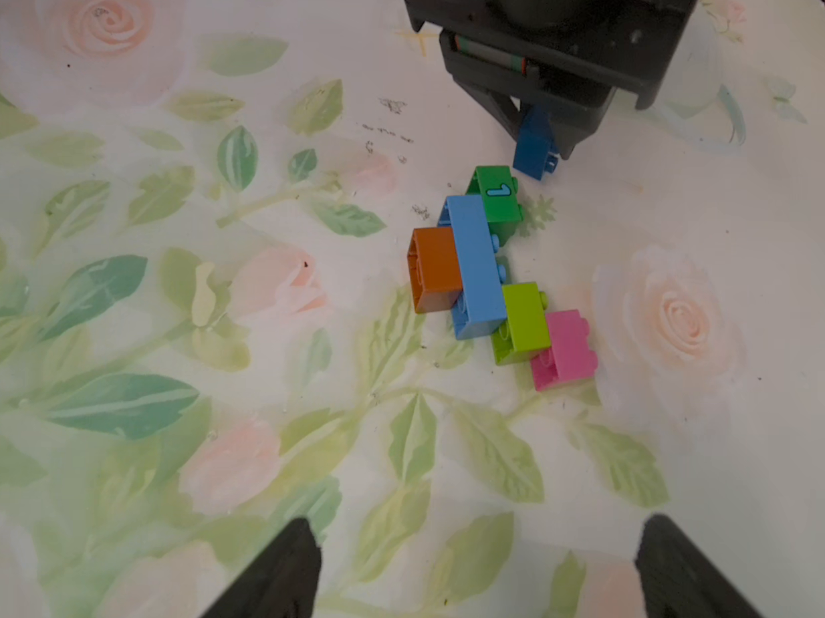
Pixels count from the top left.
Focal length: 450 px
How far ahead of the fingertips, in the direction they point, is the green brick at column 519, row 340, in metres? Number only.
0.115
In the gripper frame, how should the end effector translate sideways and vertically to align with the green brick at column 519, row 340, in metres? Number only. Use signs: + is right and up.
(0.018, -0.032)
